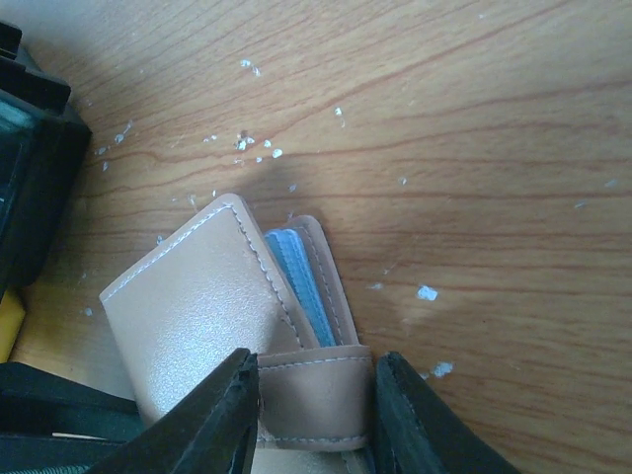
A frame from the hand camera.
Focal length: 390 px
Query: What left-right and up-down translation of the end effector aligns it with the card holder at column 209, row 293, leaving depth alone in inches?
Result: left 1.2 in / up 0.4 in
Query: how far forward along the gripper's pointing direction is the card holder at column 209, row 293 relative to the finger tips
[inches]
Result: ~0.7 in
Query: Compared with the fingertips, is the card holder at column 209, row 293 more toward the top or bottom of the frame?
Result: top
